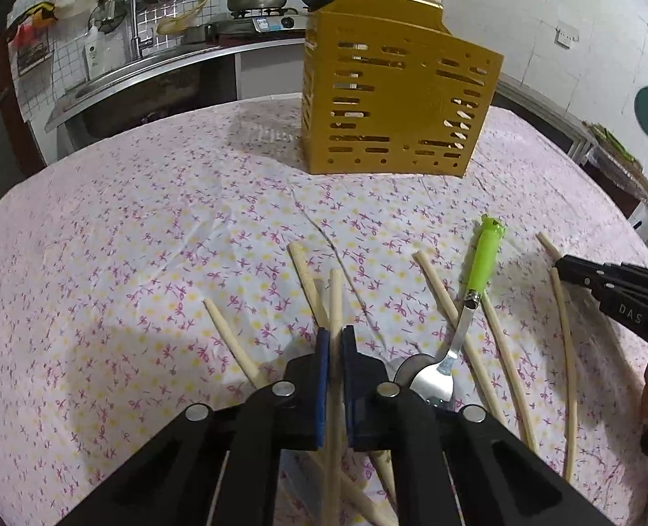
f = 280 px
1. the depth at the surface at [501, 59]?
14.2 cm
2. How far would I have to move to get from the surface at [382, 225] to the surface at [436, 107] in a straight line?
10.8 cm
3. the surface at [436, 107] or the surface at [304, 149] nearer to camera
the surface at [436, 107]
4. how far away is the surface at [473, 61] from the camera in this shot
14.6 cm
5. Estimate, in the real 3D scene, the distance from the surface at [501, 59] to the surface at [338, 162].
16.9 cm
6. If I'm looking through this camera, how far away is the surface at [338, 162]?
21.2 cm
